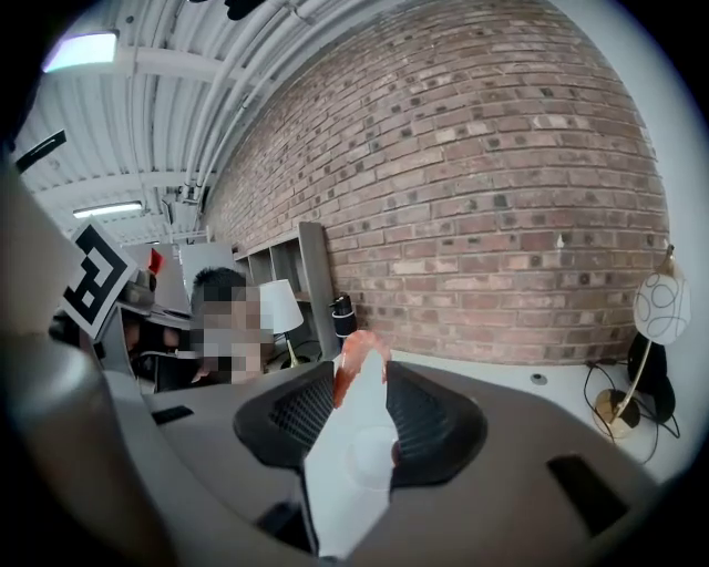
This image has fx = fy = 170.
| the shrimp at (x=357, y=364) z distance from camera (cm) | 11.4 |
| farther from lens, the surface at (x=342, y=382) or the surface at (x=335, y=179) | surface at (x=335, y=179) |
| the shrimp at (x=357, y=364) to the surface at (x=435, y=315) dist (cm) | 50.3 |
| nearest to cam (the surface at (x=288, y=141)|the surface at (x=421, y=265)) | surface at (x=421, y=265) |
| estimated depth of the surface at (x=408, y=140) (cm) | 45.1 |
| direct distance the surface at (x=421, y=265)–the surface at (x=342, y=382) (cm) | 49.3 |
